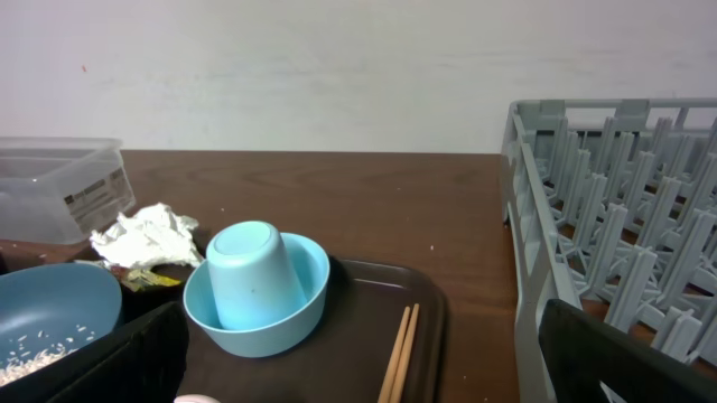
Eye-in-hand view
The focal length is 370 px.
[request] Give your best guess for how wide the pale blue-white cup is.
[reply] 0.060 m
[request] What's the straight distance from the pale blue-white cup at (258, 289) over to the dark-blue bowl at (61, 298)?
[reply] 0.227 m
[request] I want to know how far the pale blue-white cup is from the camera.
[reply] 0.267 m
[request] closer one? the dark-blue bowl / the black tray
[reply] the black tray
